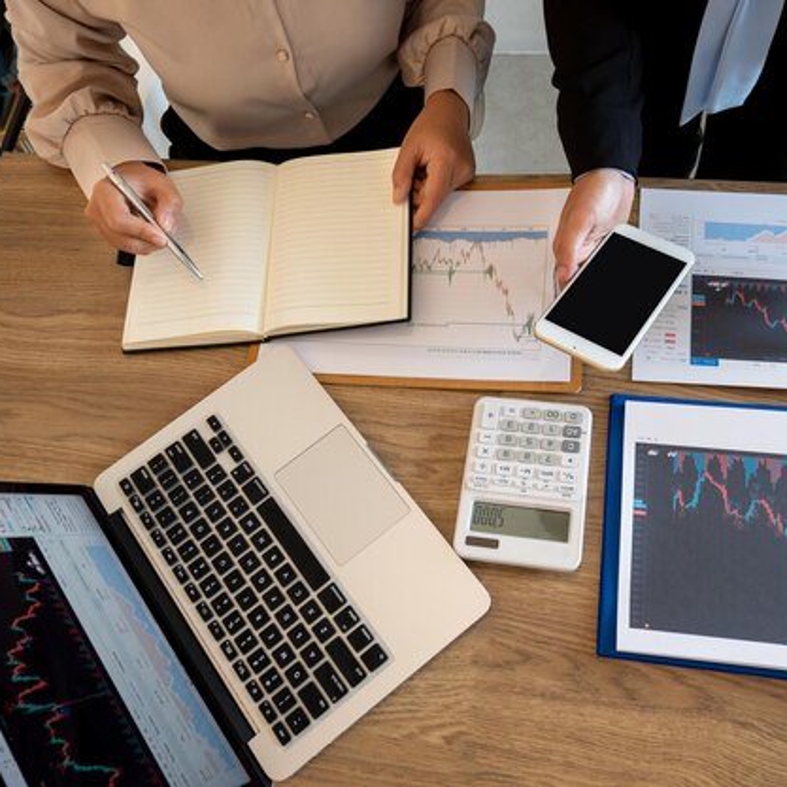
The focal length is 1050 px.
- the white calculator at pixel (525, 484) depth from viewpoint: 32 in
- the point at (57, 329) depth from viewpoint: 37 in
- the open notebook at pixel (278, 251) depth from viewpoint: 37 in
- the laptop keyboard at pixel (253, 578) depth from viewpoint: 31 in
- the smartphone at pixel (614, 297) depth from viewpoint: 33 in
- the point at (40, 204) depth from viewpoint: 39 in
